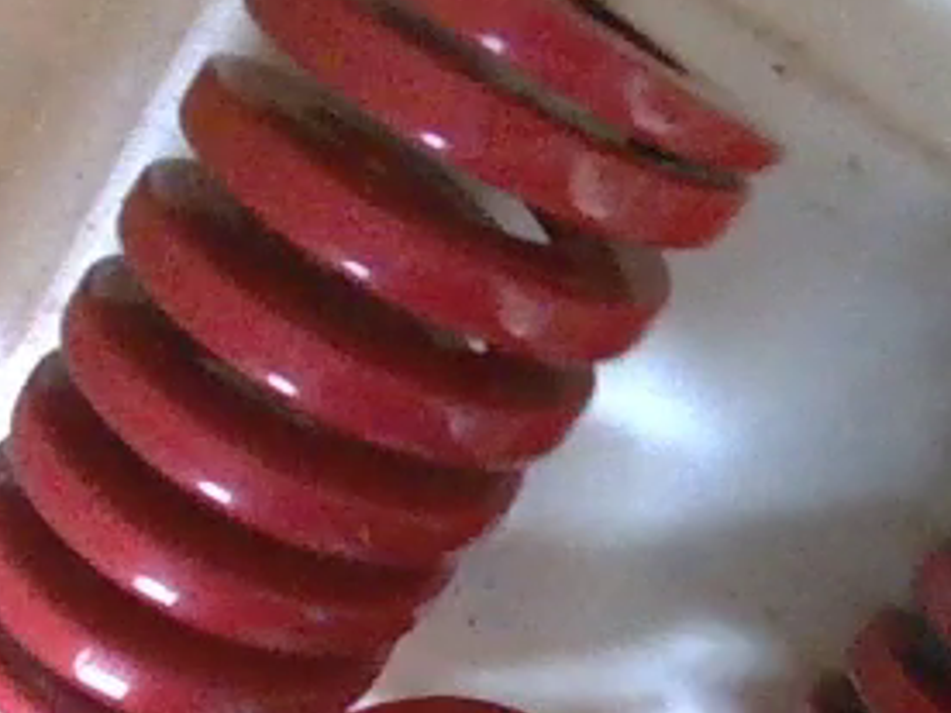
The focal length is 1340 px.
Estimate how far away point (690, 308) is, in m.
0.099
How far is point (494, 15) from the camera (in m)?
0.071
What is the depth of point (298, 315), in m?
0.072
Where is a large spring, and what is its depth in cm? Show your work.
Location: (356, 304)
Opposite edges: (120, 246), (508, 497)
Size in the image = sqrt((508 - 120)**2 + (497 - 246)**2) = 462 px
Real size ~ 2.7 cm
Distance = focal length * real size / size in the image = 1340 * 2.7 / 462 = 7.8 cm
